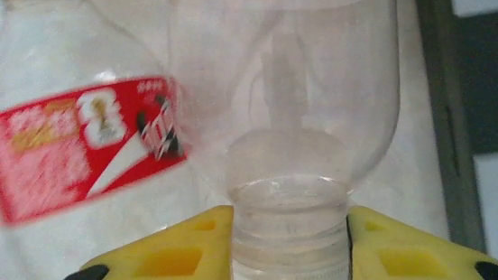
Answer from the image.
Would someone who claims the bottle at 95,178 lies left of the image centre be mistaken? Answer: no
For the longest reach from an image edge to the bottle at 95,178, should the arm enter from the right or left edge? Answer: right
